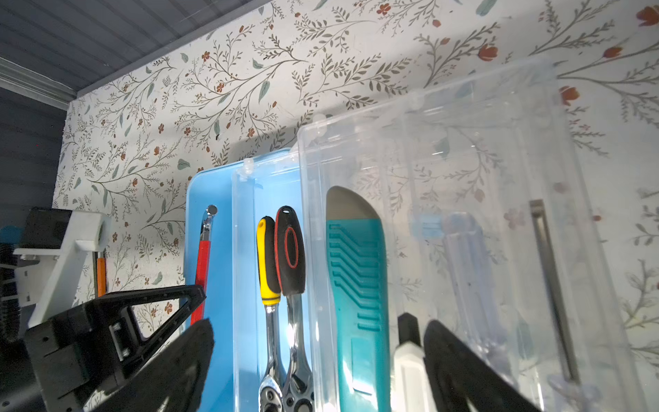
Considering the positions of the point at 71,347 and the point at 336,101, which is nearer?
the point at 71,347

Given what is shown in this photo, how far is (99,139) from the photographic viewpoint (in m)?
0.485

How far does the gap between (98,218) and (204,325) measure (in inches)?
7.29

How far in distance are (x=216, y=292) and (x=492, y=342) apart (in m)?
0.271

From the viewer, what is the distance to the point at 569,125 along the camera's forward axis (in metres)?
0.203

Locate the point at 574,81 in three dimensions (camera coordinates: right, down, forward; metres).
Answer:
(0.206, -0.098, 0.205)

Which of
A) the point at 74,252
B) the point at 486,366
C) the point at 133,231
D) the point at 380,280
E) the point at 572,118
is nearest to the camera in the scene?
the point at 486,366

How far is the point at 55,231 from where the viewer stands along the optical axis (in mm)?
173

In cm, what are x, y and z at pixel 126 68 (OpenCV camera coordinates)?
(-47.4, -30.2, 51.2)

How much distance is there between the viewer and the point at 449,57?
243mm

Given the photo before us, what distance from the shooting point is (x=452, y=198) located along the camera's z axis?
0.227 m

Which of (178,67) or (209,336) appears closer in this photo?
(209,336)

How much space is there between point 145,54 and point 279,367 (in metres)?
0.656

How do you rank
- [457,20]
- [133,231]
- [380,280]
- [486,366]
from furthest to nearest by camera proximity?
[133,231]
[457,20]
[380,280]
[486,366]

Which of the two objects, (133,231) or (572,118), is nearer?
(572,118)

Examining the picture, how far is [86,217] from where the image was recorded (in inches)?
7.29

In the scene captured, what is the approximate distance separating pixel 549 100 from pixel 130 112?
65.4 centimetres

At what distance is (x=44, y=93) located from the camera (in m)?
0.554

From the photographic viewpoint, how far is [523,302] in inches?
7.89

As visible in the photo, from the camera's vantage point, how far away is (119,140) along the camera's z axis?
45.6 cm

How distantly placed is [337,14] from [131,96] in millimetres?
452

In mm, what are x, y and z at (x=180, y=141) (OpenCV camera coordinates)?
(-256, -103, 385)

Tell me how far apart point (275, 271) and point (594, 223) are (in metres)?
0.250
